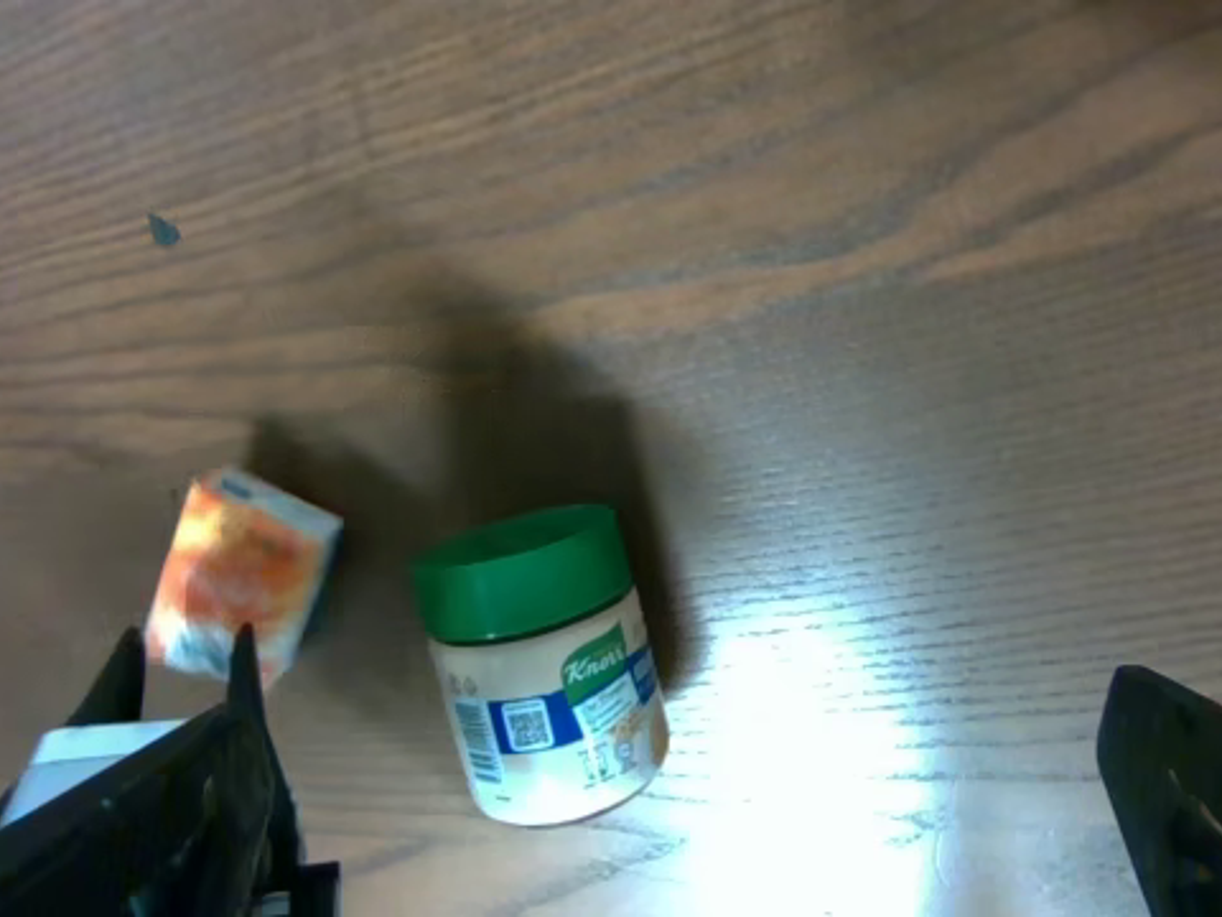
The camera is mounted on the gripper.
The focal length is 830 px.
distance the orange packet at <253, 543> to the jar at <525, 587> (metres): 0.122
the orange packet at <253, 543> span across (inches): 2.0
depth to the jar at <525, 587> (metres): 0.231
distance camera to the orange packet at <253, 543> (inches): 11.4
